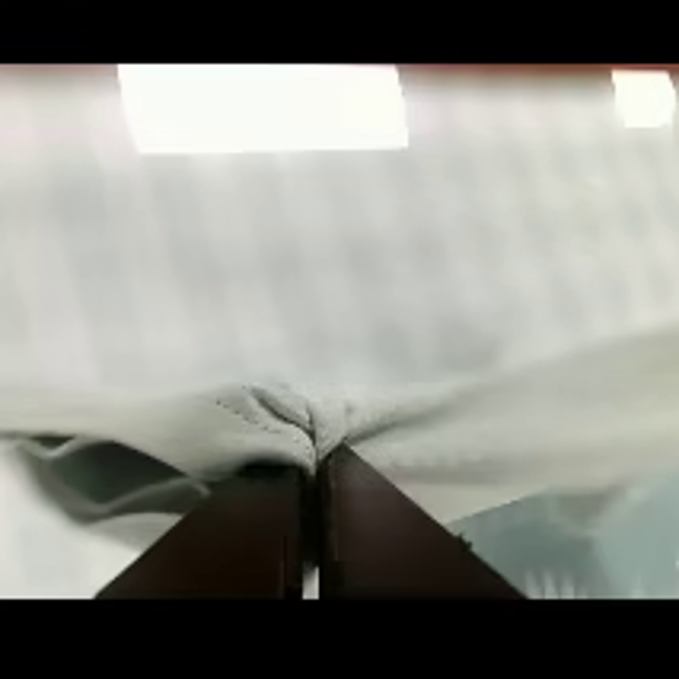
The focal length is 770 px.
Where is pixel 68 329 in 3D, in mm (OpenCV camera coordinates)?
(-193, -7, 542)

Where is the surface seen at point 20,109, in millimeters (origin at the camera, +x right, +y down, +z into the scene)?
(-237, -171, 564)

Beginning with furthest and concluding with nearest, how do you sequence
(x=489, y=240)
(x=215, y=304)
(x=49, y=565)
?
1. (x=489, y=240)
2. (x=215, y=304)
3. (x=49, y=565)

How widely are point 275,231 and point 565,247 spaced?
334 millimetres

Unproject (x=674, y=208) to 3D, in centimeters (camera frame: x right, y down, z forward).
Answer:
(39.8, -15.6, 92.2)

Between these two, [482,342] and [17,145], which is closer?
[17,145]

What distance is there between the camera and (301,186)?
67.5 cm

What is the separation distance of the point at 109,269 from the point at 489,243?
376 millimetres

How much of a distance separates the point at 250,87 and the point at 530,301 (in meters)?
0.34

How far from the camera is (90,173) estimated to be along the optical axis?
1.898 ft

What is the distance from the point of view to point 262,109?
68.4 centimetres

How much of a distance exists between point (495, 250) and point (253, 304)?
0.897ft

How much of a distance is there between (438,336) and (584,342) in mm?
171

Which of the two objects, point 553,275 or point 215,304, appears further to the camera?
point 553,275

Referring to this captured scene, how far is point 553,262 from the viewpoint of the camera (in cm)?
79.2

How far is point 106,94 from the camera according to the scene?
1.997 ft

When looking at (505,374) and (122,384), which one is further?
(505,374)

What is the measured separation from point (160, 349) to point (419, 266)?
26.2 centimetres

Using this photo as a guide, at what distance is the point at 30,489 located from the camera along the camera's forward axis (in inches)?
19.71

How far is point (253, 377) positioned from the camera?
0.60 m

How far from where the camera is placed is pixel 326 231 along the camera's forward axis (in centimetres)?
67.4

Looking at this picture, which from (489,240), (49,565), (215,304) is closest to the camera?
(49,565)

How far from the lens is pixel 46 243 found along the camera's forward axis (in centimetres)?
54.9
